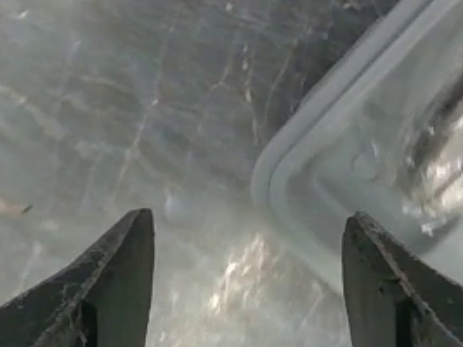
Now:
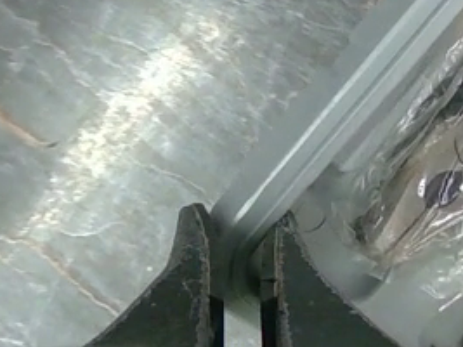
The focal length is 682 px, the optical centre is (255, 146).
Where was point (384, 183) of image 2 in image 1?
moved
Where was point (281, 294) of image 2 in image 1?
on the gripper
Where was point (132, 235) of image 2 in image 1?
hidden
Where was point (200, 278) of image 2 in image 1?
on the gripper
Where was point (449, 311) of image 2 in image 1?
moved
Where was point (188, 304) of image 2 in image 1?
on the gripper
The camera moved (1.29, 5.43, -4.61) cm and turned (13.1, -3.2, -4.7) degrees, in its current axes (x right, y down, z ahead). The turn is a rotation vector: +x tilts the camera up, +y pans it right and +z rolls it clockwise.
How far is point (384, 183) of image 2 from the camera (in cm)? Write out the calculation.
Match in image 1: it moved, so can't triangulate
Depth by eye ≈ 14.4 cm
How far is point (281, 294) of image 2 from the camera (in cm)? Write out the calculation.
Match in image 1: it moves with the camera, so can't triangulate
Depth by eye ≈ 9.7 cm
